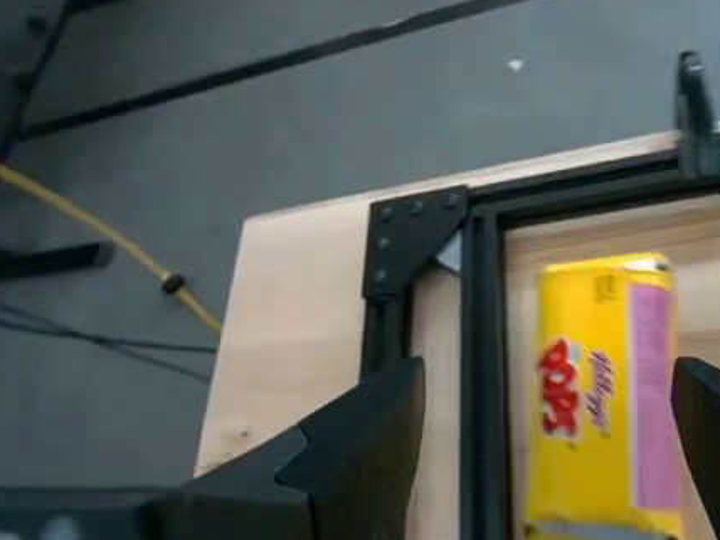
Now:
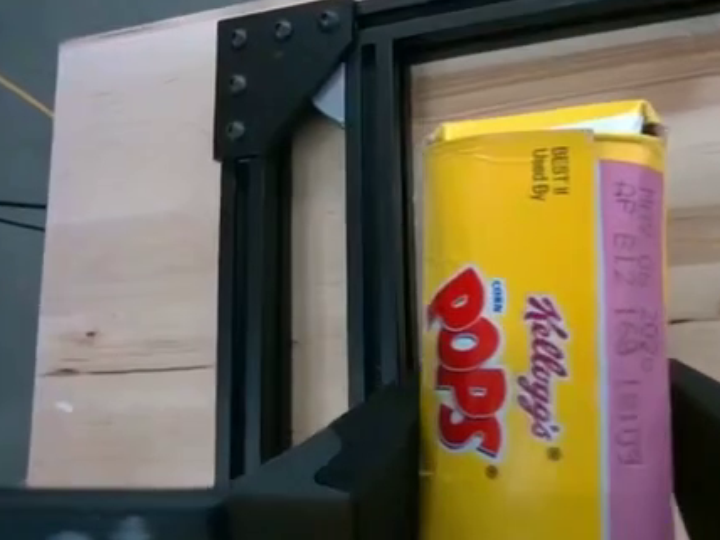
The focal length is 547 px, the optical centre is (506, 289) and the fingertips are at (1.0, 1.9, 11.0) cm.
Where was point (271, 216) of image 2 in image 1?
[398, 339]
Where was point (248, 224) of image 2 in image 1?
[383, 345]
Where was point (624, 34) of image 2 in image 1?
[664, 207]
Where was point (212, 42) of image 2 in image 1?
[365, 217]
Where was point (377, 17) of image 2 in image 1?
[485, 198]
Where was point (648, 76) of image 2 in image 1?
[682, 236]
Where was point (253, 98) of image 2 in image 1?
[393, 253]
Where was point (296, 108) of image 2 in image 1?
[422, 261]
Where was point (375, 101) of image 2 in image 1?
[483, 254]
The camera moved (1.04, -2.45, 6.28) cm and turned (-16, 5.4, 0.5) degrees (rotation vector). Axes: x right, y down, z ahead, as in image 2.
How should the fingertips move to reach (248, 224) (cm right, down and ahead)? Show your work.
In image 1: (383, 345)
Lens distortion: small
Without the rotation = (383, 345) rotated by (16, -5.4, -0.5) degrees = (325, 192)
Disparity in x = 325 − 248 = 77 px
Pixels from centre = 325 − 506 = -181 px
Depth = (focal length × move right − pixels from centre × move ahead) ÷ disparity = (547 × 1.04 − (-181) × 6.28) ÷ 77 = (568.88 − (-1136.68)) ÷ 77 = 1705.56 ÷ 77 = 22.2 cm
Right of the camera = (x − centre x) × depth ÷ focal length = (248 − 506) × 22.2 ÷ 547 = -10.5 cm
Down from the camera = (y − centre y) × depth ÷ focal length = (224 − 289) × 22.2 ÷ 547 = -2.6 cm
From the fingertips = (right, down, depth) − fingertips = (-10.5, -2.6, 22.2) − (1.0, 1.9, 11.0) = (-11.5, -4.5, 11.2) cm
Is that point where the fingertips would close? no
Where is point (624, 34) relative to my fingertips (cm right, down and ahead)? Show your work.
In image 1: (664, 207)
Lens distortion: small
Without the rotation = (664, 207) rotated by (16, -5.4, -0.5) degrees = (619, 42)
Disparity in y = 42 − 34 = 8 px, too small to triangulate
Depth ≈ 20.9 cm
Right of the camera = (x − centre x) × depth ÷ focal length = (624 − 506) × 20.9 ÷ 547 = 4.5 cm
Down from the camera = (y − centre y) × depth ÷ focal length = (34 − 289) × 20.9 ÷ 547 = -9.7 cm
From the fingertips = (right, down, depth) − fingertips = (4.5, -9.7, 20.9) − (1.0, 1.9, 11.0) = (3.5, -11.6, 9.9) cm
Is that point where the fingertips would close? no
